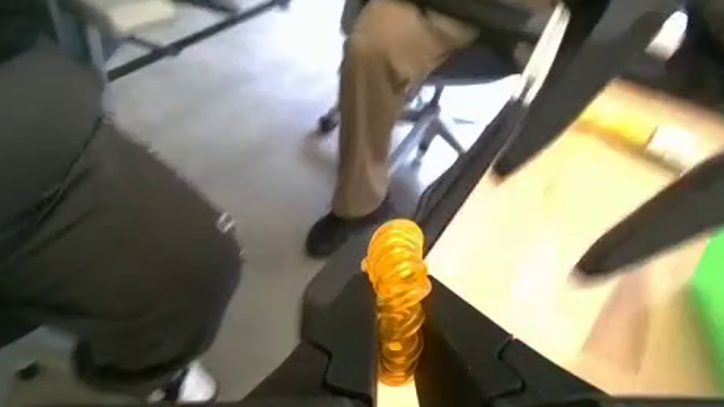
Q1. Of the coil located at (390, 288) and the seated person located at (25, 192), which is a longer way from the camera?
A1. the seated person

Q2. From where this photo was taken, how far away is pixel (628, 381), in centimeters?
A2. about 27.4cm

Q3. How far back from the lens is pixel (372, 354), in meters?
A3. about 0.072m

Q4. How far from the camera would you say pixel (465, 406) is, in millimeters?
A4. about 66mm

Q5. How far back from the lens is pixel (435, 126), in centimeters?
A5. about 172.3cm

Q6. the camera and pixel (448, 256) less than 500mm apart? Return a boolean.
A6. true

